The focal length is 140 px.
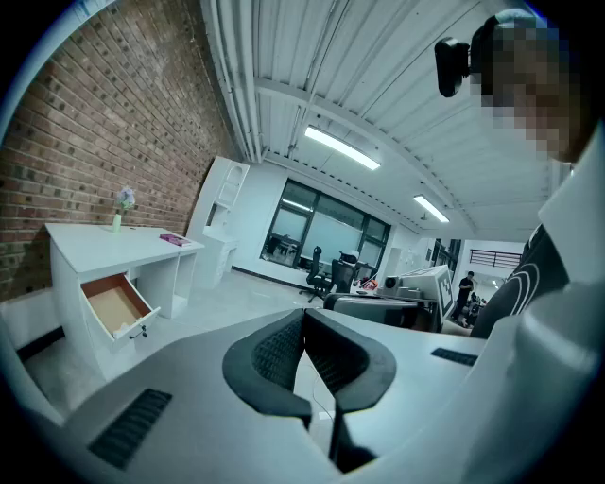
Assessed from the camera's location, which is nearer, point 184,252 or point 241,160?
point 184,252

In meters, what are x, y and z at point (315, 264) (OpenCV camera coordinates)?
(0.268, 0.524, 3.070)

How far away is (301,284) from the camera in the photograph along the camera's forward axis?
11.359ft

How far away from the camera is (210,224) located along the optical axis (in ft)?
8.28

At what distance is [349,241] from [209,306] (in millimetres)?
3638

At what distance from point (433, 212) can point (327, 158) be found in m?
2.55

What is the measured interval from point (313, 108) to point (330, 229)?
2881 millimetres

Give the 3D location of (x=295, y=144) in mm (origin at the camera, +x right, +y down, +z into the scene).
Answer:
(-132, -1687, 2232)

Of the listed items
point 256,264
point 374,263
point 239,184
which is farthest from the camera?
point 374,263

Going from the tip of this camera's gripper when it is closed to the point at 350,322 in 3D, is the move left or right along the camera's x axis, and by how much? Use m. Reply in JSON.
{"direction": "right", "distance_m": 0.021}

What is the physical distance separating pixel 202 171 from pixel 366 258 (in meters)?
4.41

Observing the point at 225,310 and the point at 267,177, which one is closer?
the point at 225,310

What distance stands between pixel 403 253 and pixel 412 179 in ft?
6.51

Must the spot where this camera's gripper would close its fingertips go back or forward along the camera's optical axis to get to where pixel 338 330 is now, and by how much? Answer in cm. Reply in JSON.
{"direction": "back", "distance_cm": 3.8}

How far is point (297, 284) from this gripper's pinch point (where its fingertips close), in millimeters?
3487

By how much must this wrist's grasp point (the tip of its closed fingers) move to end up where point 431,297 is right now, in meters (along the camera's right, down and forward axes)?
(0.158, 0.020, 0.030)

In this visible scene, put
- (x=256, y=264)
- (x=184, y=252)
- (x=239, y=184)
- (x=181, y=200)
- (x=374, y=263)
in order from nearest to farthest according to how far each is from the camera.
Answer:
(x=184, y=252), (x=181, y=200), (x=239, y=184), (x=256, y=264), (x=374, y=263)

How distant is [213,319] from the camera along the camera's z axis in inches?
52.95

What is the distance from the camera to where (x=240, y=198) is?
3.11 meters

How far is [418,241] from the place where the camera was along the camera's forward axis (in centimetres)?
424.2

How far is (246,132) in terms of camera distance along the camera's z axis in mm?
2034

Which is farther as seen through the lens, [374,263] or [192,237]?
[374,263]

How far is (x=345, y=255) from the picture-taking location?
7.188 feet

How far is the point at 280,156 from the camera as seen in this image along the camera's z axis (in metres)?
3.21

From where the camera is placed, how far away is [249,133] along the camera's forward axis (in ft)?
6.81

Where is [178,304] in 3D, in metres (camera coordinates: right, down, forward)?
(-1.386, 0.721, 1.211)

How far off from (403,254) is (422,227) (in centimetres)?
185.6
